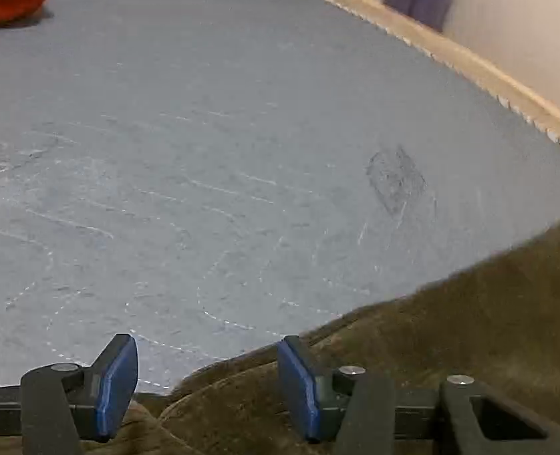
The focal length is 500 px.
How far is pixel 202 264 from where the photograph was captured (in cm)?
37.5

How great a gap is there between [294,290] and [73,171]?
0.23 m

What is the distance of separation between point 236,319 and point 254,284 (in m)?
0.04

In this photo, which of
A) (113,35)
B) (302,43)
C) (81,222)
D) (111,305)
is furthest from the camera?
(302,43)

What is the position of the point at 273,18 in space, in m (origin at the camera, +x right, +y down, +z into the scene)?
(-0.005, -0.452, 1.013)

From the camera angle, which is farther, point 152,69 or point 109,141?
point 152,69

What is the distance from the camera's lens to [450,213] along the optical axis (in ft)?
1.76

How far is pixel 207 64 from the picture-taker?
27.71 inches

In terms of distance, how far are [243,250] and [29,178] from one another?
0.20 metres

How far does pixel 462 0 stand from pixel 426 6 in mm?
137

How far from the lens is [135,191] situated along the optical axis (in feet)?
1.40

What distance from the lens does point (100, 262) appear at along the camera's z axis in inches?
13.68

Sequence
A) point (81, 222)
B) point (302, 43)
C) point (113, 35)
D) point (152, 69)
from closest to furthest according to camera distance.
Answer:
point (81, 222), point (152, 69), point (113, 35), point (302, 43)

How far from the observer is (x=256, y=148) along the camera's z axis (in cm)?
53.7

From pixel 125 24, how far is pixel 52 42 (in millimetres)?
167

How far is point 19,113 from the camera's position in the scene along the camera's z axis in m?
0.48

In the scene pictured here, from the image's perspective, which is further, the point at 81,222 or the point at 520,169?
the point at 520,169

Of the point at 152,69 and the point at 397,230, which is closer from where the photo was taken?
the point at 397,230

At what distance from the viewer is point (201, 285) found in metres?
0.36

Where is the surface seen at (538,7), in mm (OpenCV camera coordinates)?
(755, -610, 1175)

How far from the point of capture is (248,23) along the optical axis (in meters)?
0.94

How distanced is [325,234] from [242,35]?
1.827 ft

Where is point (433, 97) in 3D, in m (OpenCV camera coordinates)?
(0.281, -0.230, 0.848)
